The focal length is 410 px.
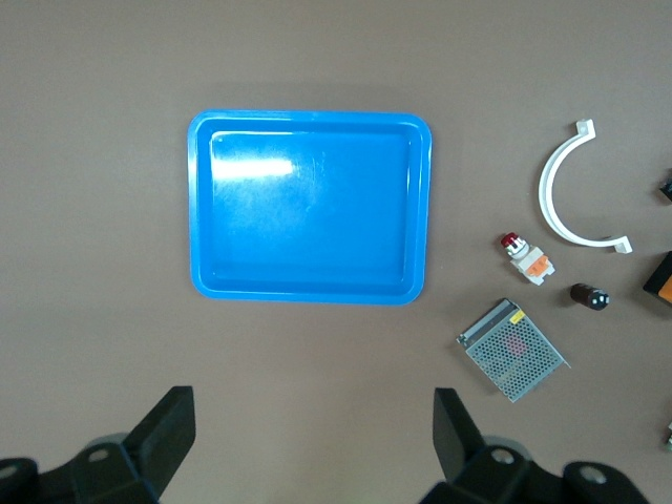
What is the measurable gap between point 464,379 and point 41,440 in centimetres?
69.0

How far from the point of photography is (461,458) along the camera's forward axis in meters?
0.116

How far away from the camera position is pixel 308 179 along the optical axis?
58.8cm

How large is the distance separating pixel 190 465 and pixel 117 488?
674 mm

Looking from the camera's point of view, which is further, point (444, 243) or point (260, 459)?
point (260, 459)

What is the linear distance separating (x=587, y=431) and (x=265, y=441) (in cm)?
51.3

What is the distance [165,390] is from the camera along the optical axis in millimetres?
642

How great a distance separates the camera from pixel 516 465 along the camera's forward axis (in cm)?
10.1

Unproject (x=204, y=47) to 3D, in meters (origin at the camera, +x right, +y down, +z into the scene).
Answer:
(-0.189, -0.292, 0.565)

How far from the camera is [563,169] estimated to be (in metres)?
0.580

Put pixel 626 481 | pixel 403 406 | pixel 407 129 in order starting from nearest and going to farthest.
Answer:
1. pixel 626 481
2. pixel 407 129
3. pixel 403 406

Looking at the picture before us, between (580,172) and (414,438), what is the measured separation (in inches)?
18.63

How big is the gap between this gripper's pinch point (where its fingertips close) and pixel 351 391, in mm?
495

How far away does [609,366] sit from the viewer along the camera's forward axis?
62.2 centimetres

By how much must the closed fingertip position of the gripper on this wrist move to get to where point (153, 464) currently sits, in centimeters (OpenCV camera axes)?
(-4.4, -0.1, -4.5)

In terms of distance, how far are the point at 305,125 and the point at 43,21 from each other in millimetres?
393

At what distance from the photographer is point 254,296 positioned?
1.923 ft

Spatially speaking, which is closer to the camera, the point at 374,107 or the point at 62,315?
the point at 374,107

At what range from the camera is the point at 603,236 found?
1.945 ft

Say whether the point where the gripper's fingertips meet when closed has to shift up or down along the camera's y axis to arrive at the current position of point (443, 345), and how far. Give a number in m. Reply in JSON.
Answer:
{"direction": "down", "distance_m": 0.075}

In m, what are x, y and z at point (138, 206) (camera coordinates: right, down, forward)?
(-0.298, -0.074, 0.599)

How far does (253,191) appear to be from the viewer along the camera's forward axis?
592 millimetres

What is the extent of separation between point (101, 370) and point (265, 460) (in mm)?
298

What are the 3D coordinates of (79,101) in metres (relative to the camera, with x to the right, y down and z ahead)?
(-0.373, -0.223, 0.578)

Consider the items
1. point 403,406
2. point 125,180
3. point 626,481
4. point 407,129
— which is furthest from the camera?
point 403,406

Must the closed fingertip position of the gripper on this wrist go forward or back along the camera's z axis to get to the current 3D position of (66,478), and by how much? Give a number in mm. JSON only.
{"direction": "back", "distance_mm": 64}

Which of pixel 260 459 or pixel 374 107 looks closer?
pixel 374 107
